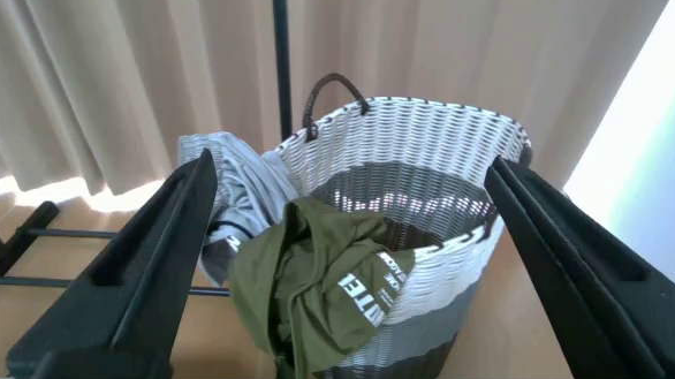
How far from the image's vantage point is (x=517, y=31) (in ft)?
2.689

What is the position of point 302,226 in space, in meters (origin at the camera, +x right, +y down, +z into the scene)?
(-0.036, 0.038, 0.388)

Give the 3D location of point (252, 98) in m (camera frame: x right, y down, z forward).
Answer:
(-0.209, -0.225, 0.924)

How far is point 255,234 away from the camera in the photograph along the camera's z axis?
1.425 feet

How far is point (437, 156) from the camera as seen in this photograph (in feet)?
2.439

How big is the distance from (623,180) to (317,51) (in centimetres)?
77.3

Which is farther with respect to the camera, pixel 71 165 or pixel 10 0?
pixel 71 165

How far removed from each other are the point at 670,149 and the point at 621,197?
0.156 m

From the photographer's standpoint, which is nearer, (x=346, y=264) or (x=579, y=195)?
(x=346, y=264)

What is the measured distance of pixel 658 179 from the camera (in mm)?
805

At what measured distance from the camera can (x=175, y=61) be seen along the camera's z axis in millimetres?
863

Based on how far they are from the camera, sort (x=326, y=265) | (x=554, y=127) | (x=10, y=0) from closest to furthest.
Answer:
(x=326, y=265) < (x=10, y=0) < (x=554, y=127)

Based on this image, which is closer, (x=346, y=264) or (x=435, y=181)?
(x=346, y=264)

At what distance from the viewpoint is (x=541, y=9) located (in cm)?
78.9

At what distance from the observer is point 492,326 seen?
84.3cm

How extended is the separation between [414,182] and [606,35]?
52.7 cm

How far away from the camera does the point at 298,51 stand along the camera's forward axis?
0.839 m

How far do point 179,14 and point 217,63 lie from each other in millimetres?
126

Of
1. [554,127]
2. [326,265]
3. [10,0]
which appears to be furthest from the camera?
[554,127]

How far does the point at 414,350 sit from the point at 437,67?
633 mm

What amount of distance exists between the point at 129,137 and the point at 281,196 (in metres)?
0.740

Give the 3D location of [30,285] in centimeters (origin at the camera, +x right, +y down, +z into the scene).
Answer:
(-70.7, 22.1, 83.9)

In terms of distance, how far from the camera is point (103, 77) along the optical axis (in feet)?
2.893
